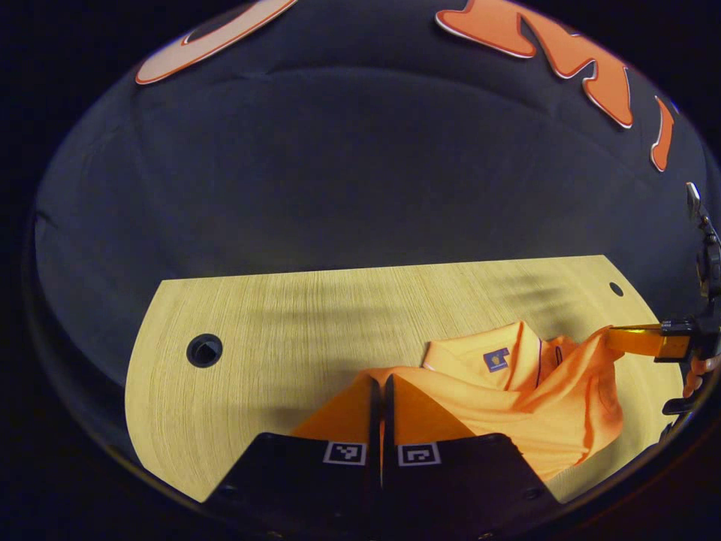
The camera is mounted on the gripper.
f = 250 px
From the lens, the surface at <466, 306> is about 32.9 cm away.
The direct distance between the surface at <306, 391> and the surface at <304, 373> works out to 2.4 cm.
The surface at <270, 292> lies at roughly 34.6 cm from the camera.
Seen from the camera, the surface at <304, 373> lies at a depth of 24.6 cm.
